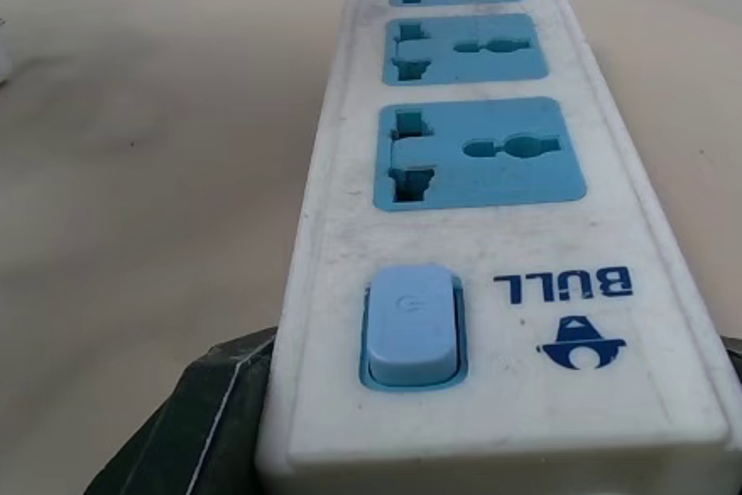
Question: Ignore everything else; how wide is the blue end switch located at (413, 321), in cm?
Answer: 1

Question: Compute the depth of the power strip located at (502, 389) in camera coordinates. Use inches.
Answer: 3

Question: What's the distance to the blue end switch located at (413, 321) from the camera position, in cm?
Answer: 8

